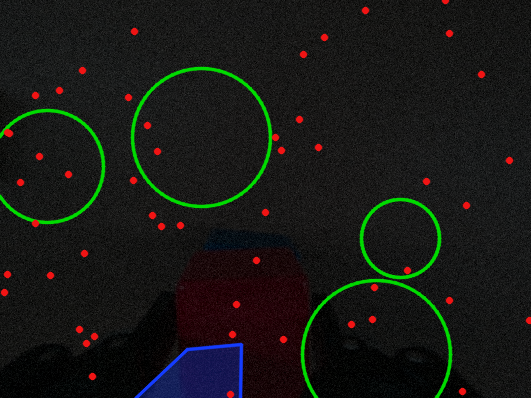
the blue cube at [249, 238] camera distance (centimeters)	20.8
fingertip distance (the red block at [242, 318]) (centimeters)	3.6
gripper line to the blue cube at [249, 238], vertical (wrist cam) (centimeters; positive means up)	2.3
